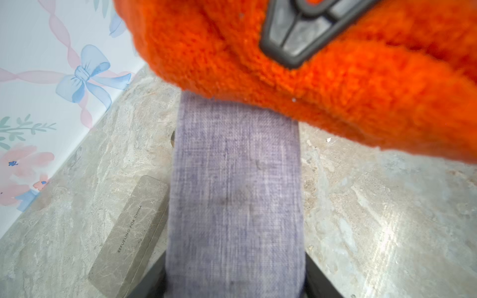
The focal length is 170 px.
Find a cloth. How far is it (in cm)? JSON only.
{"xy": [236, 246], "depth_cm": 6.4}
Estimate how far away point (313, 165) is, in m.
0.262
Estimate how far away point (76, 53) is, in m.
0.399
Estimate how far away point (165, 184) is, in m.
0.278
